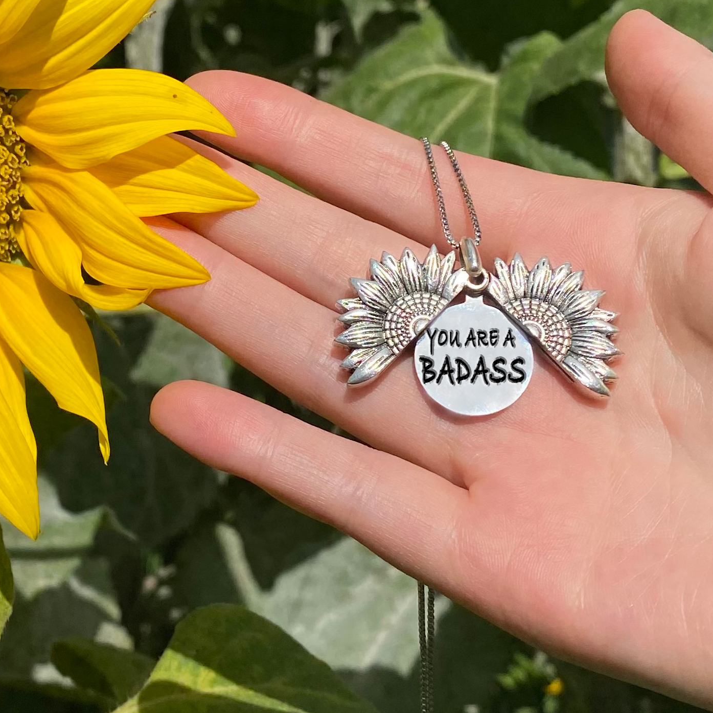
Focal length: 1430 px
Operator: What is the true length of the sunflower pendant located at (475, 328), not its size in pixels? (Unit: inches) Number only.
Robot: 2.0
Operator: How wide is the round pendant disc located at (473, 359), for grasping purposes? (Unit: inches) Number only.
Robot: 0.8
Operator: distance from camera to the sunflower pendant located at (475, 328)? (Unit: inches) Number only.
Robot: 10.8
